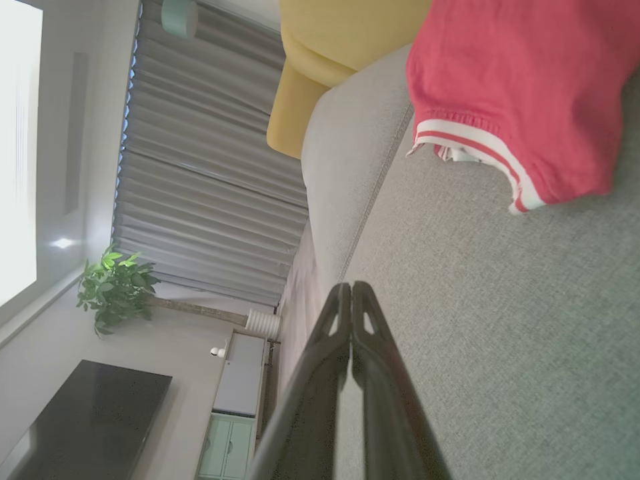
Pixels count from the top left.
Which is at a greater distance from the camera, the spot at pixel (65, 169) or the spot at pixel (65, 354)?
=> The spot at pixel (65, 169) is deeper.
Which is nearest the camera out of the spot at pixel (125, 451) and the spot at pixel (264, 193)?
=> The spot at pixel (125, 451) is nearer the lens.
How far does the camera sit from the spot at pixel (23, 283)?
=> 3.13 metres, roughly.
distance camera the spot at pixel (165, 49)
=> 3.27 metres, roughly.
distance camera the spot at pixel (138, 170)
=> Roughly 3.66 metres.
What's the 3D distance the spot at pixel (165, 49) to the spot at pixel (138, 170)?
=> Best guess: 1.21 metres.
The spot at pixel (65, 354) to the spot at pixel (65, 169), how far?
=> It's about 1.71 metres.
